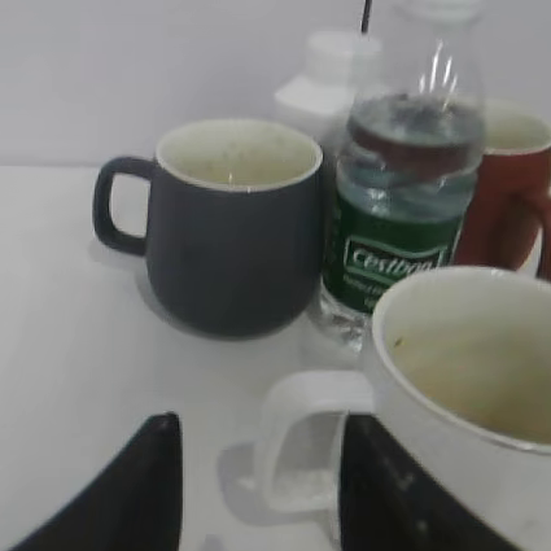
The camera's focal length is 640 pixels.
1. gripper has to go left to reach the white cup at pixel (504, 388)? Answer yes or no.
No.
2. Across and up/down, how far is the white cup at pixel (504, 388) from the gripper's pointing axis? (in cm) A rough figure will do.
Shift 9cm to the right and 5cm down.
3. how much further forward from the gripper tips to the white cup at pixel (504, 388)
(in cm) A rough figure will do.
Estimated 11cm.
